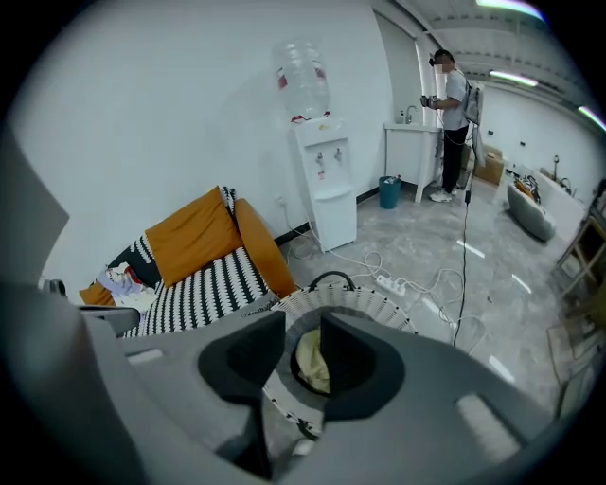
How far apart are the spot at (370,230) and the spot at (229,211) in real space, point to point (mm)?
1066 millimetres
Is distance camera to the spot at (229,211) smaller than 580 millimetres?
No
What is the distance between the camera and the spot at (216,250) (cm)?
64.9 centimetres
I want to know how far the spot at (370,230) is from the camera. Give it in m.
1.142 metres
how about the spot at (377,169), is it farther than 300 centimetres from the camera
No
